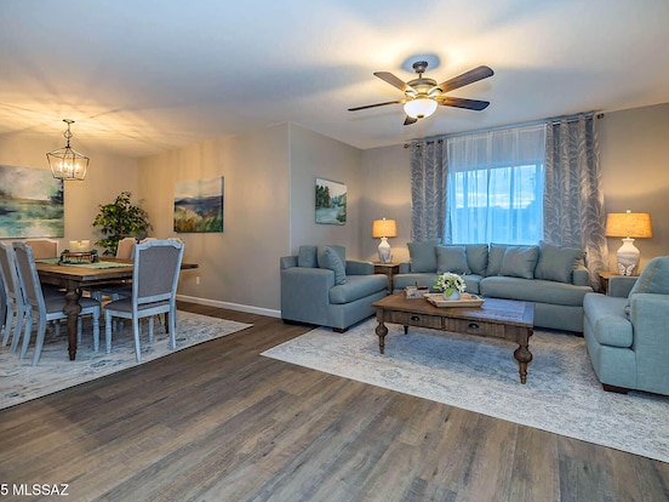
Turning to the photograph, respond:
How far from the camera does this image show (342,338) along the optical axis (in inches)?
139

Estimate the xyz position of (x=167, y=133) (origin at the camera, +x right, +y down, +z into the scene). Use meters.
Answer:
(-2.31, -1.63, 4.86)

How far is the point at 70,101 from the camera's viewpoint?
3.69 meters

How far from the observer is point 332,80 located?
10.3 ft

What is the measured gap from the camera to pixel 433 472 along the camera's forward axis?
1.56 meters

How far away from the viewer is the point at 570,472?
59.7 inches

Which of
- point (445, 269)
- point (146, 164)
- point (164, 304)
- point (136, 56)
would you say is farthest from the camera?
point (146, 164)

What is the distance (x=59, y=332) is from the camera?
383 centimetres

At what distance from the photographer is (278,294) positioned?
4536 mm

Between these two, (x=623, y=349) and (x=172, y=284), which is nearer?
(x=623, y=349)

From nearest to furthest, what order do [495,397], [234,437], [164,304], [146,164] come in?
[234,437], [495,397], [164,304], [146,164]

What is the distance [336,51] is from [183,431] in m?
2.80

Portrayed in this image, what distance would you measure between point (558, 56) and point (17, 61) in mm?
4351

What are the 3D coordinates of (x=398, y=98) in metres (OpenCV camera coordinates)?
(0.68, -1.61, 3.56)

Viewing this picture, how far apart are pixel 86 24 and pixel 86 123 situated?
8.17 ft

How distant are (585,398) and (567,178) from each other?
9.77ft

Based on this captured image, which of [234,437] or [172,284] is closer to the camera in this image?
[234,437]

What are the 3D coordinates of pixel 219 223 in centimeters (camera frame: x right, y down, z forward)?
(-169, -41, 512)

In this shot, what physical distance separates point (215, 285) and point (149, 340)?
1.70 metres

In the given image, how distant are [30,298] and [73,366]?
748 millimetres

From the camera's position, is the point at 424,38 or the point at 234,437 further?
the point at 424,38

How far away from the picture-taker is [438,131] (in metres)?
4.86

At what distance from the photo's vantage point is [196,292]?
18.1 ft
